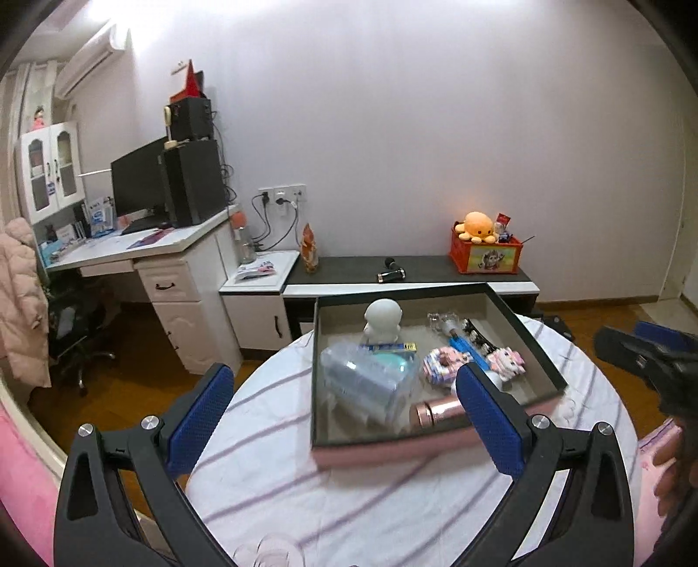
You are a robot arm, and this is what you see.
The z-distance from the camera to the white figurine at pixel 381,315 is 33.9 centimeters.
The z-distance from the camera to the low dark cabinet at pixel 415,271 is 121.3 centimeters.
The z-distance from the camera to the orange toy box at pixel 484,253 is 110.6 centimeters.
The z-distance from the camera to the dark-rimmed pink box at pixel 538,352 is 26.1 centimeters.
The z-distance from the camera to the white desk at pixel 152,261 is 87.5 centimeters.
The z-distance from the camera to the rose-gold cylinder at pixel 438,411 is 22.4 centimeters.
